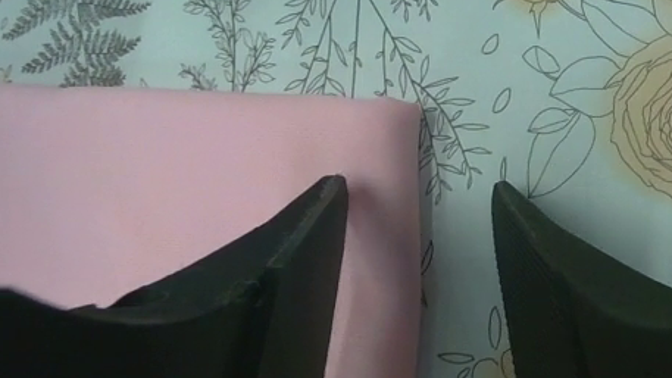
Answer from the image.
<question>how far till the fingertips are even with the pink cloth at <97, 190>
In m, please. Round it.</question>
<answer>0.02</answer>
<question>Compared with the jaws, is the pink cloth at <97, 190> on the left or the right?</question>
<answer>left</answer>
